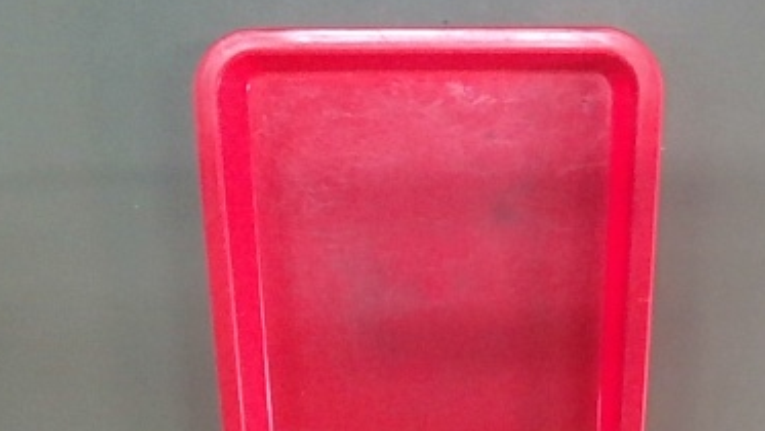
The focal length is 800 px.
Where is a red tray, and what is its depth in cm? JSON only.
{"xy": [429, 198], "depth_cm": 49.0}
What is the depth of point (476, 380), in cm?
52.0
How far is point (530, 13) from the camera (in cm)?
46.2
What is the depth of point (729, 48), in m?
0.465
